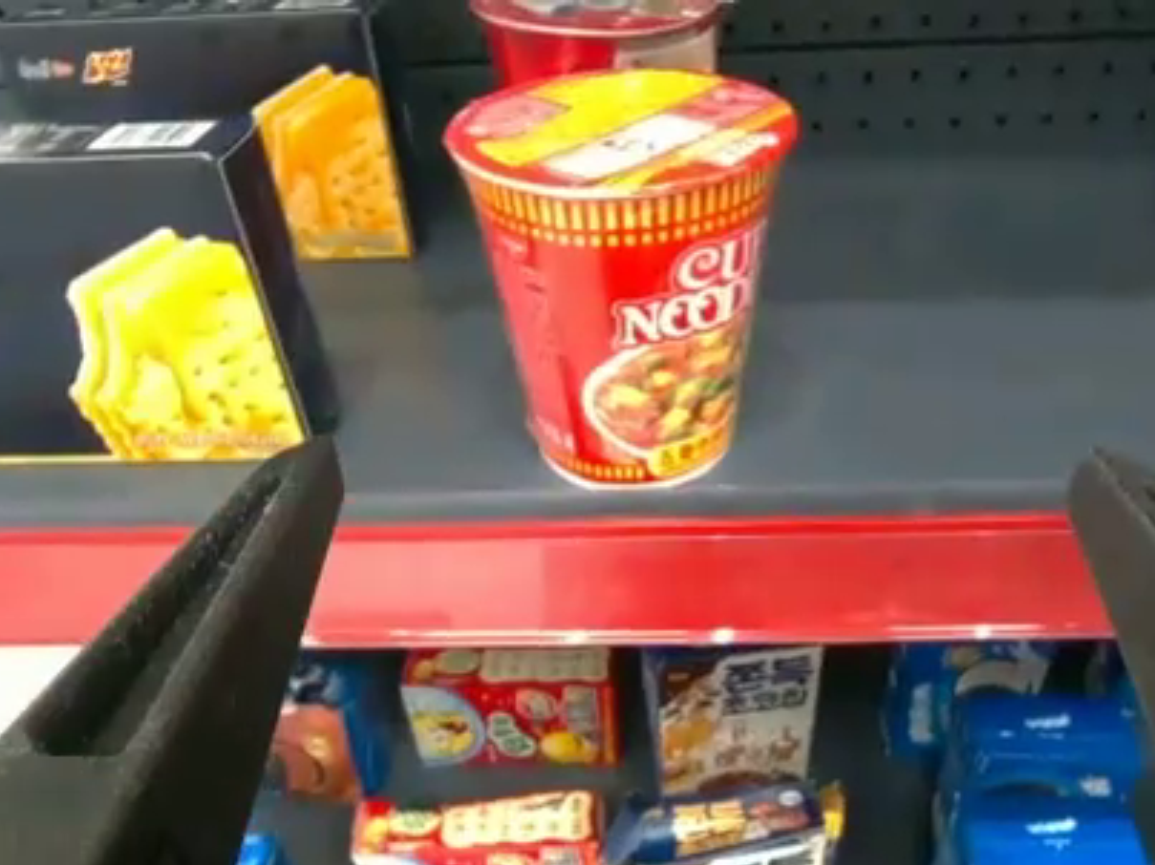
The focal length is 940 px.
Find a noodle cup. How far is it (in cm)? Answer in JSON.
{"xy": [629, 273], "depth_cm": 22.5}
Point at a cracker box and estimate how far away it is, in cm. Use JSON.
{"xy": [30, 287], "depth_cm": 25.8}
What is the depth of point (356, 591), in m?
0.28
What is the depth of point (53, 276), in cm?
25.6
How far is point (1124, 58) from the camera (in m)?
0.46
